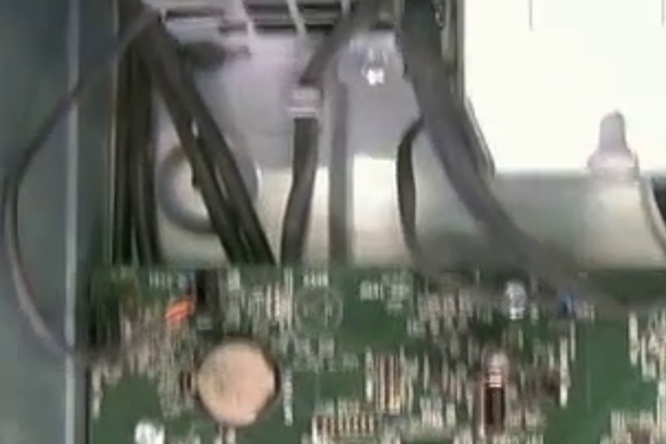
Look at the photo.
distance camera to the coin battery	22 centimetres
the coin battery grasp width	2 centimetres
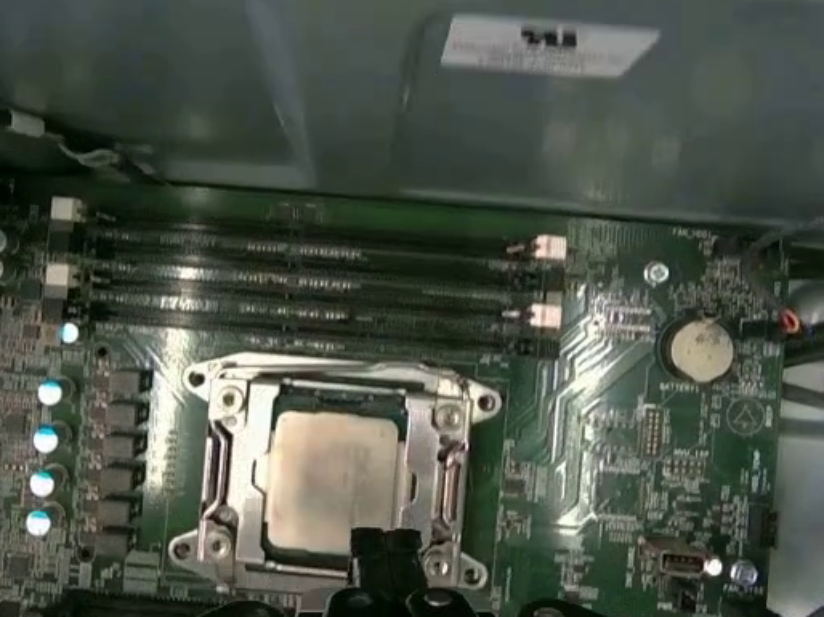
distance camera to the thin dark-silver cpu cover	20 centimetres
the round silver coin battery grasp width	2 centimetres
